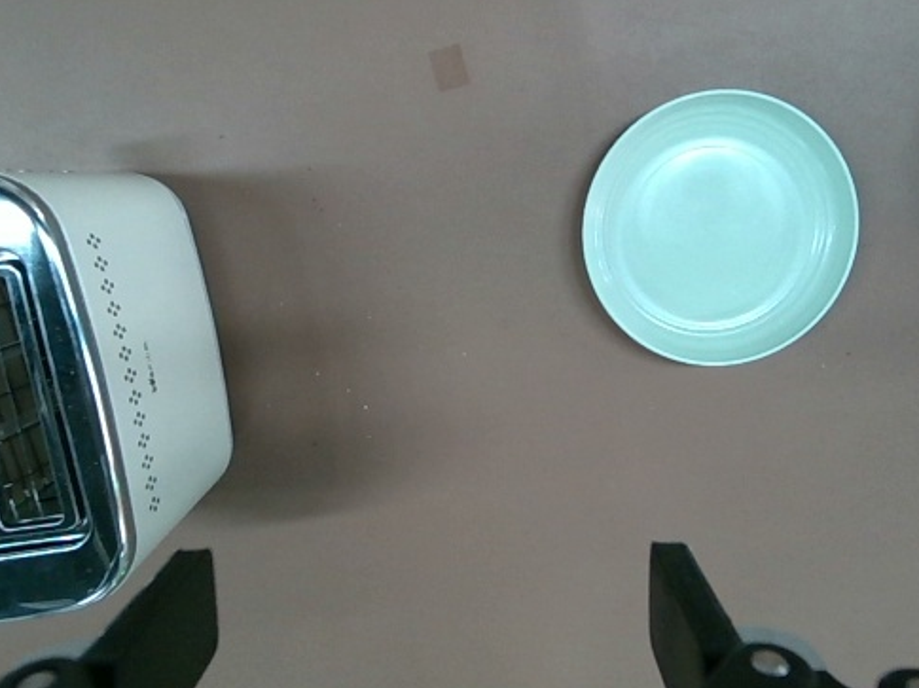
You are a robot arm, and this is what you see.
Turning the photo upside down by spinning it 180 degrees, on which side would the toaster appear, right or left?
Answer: Right
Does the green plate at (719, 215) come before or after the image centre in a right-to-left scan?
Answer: Before
